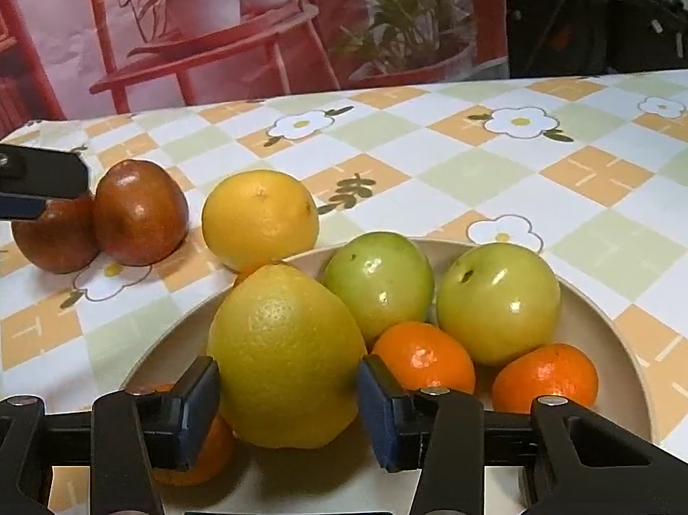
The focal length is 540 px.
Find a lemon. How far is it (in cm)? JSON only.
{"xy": [286, 346], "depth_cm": 12.6}
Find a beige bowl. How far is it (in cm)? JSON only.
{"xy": [334, 480], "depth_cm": 17.6}
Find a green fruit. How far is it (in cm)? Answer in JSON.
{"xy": [499, 297], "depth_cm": 17.4}
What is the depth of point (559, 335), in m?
0.186
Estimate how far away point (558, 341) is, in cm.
18.6
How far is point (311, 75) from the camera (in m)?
1.060
